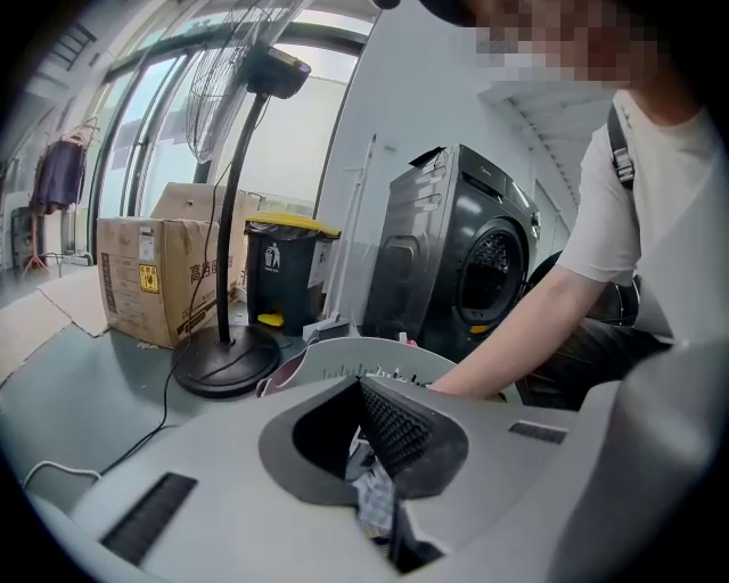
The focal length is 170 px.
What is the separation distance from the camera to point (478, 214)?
16.49 inches

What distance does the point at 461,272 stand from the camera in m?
0.469

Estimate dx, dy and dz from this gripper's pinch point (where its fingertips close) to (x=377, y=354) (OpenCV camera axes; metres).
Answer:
(0.023, 0.070, 0.225)

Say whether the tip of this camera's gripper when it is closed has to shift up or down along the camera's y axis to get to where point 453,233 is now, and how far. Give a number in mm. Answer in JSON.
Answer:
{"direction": "up", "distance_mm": 215}

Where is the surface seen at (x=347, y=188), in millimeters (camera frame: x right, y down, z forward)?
(-88, -650, 968)

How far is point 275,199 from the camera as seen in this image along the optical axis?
1.106 m

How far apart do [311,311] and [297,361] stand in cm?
59.1

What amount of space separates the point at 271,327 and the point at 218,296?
36.3 cm

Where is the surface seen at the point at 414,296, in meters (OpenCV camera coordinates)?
(0.164, 0.010, 0.534)

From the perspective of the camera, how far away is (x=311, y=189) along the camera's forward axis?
1.148 metres

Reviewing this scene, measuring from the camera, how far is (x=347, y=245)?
68.8cm

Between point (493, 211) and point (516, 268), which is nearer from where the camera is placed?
point (493, 211)

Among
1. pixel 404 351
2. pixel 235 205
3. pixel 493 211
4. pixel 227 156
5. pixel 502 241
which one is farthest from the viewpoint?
pixel 227 156

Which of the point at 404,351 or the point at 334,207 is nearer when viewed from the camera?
the point at 404,351

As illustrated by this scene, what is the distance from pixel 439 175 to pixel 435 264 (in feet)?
0.926

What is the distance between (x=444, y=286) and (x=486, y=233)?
0.222 meters

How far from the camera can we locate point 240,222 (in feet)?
2.829

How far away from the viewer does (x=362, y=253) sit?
0.892 meters

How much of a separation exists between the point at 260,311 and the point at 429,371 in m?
0.796

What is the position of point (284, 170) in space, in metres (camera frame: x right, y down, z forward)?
(-0.580, -0.919, 1.060)

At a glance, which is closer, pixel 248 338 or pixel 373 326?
pixel 248 338

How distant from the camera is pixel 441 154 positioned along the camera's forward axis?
1.397ft

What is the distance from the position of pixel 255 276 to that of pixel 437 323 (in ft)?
2.547

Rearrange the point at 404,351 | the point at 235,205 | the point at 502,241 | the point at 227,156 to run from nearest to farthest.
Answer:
the point at 404,351 < the point at 502,241 < the point at 235,205 < the point at 227,156

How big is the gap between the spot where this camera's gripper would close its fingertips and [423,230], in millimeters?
512

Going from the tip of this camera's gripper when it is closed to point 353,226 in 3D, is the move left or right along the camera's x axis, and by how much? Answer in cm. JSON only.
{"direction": "left", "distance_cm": 4.2}

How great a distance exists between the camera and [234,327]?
655 mm
